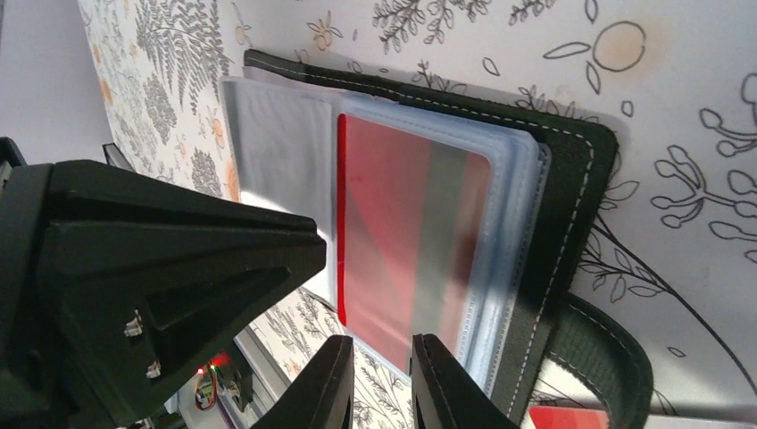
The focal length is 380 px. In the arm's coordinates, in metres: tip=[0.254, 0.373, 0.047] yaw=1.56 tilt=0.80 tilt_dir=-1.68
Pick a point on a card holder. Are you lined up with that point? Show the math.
Card holder: at (579, 143)
Going straight down, the gripper lands at: (450, 312)
Error right in the image: about 0.025 m
Error up in the image: about 0.051 m
Image right, in the arm's axes = (cos(yaw), sin(yaw)) = (cos(1.56), sin(1.56)) = (0.011, 1.000)
Image up, in the arm's axes = (-sin(yaw), cos(yaw)) = (-1.000, 0.011)
Move = error right * image right + error up * image up = 0.025 * (0.011, 1.000) + 0.051 * (-1.000, 0.011) = (-0.051, 0.026) m
Goal = tip + move = (0.254, 0.373) + (-0.051, 0.026) = (0.203, 0.399) m
Distance to move = sqrt((-0.051)^2 + 0.026^2) = 0.057 m
Lined up (within 0.02 m)? 0.057 >= 0.02, so no
